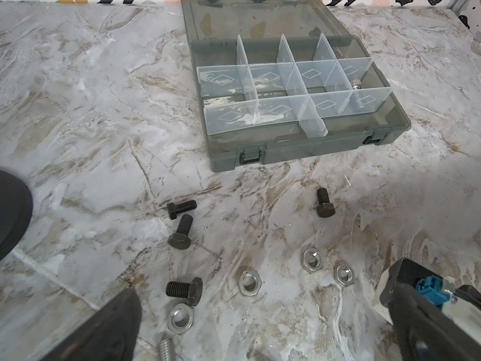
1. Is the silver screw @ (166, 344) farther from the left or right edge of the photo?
Right
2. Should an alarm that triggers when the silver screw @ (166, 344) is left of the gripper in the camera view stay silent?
No
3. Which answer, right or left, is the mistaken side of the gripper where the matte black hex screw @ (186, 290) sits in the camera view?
Right
